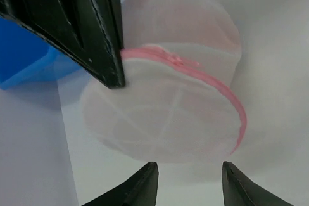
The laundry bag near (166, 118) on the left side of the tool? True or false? True
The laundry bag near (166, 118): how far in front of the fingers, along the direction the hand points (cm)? 5.8 centimeters
